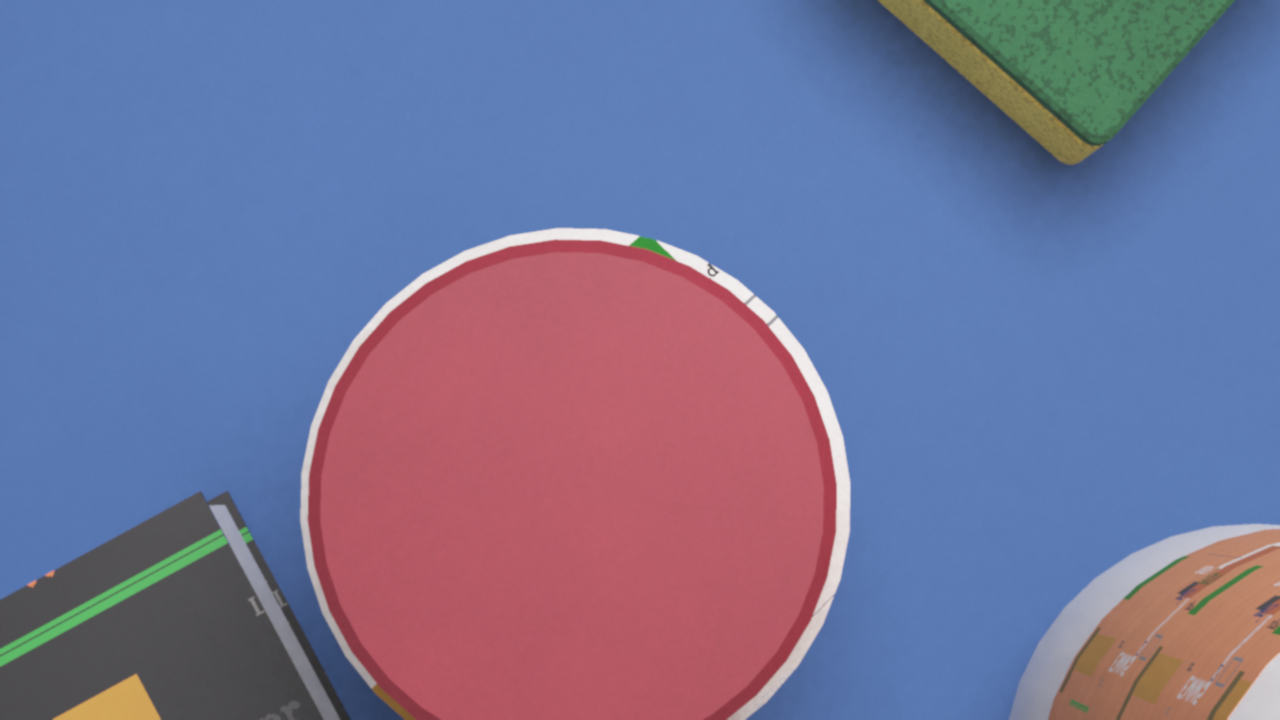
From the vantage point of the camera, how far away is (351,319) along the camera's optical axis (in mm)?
484

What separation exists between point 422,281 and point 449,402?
27 millimetres

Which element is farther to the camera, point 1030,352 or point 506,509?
point 1030,352

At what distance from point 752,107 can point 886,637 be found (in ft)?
0.32

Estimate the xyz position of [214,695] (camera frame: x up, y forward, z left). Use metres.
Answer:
(-0.055, 0.450, 0.070)

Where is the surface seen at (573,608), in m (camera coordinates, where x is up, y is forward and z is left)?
(-0.035, 0.379, 0.009)

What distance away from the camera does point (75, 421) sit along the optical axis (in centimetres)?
48.3

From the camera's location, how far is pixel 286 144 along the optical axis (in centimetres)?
48.5

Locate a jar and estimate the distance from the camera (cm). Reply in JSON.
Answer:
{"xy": [575, 489], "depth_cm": 38.0}

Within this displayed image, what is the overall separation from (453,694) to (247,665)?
0.08 m

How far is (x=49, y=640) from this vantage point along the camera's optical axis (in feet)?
1.48

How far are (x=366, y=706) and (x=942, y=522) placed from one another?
0.11 metres

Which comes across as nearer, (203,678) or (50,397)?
(203,678)

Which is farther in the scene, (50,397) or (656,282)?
(50,397)

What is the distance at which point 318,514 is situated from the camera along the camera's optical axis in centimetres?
38.0

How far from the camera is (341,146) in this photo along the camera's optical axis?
0.48 m

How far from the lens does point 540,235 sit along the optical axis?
401 millimetres

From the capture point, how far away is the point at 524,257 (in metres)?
0.38
